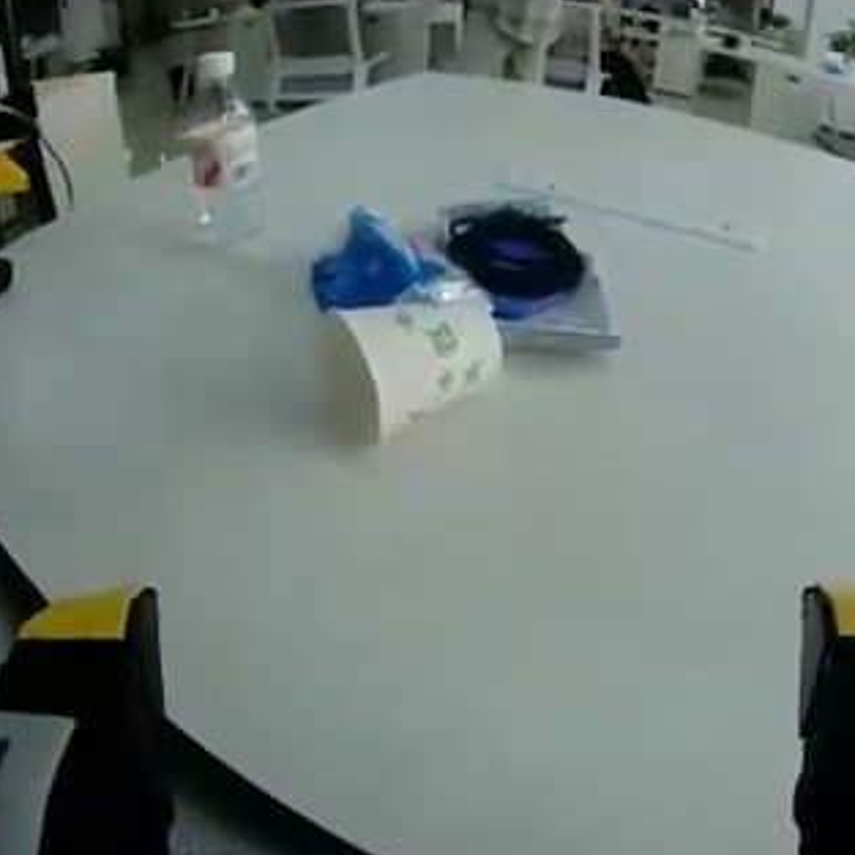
### Judging by the image, how wide do you think the paper cup is (millimetres)? Digits only.
63

### The paper cup length (millimetres)? Digits only.
94

### Find the depth of the paper cup. Give it in millimetres. Digits only.
290

